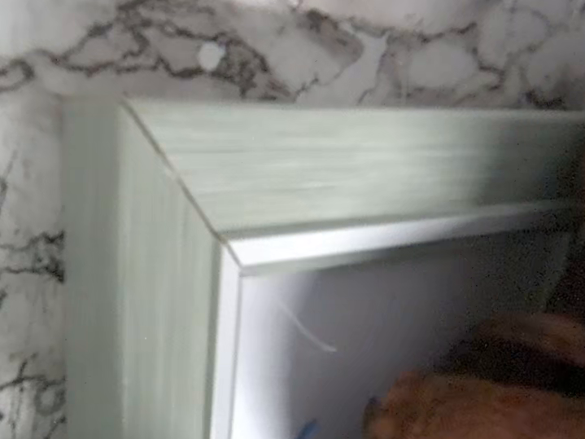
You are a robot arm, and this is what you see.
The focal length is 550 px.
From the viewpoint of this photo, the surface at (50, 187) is 75 millimeters away.
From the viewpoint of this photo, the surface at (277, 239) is 86 millimeters away.
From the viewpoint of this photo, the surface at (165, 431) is 76 millimeters away.
